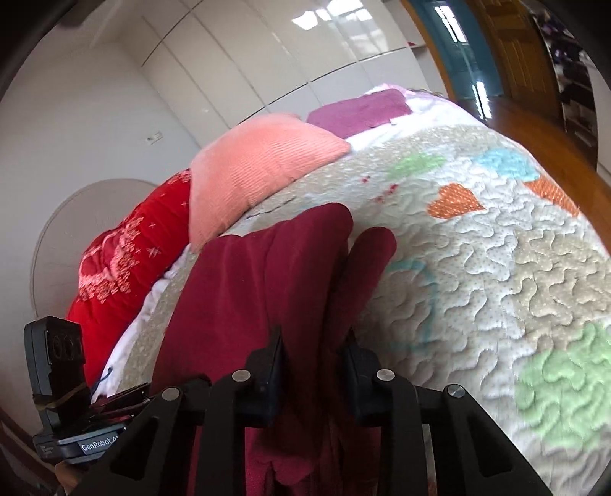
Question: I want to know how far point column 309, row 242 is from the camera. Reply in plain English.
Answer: It's roughly 13.3 cm from the lens.

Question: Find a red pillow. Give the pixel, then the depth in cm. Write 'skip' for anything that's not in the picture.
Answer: column 126, row 263, 48.9 cm

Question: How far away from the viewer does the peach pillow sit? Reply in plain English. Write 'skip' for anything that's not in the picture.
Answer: Somewhere near 43.4 cm.

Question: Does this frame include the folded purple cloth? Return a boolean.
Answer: True

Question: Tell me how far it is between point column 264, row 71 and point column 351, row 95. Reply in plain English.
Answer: My estimate is 70.8 cm.

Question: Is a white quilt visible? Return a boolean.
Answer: True

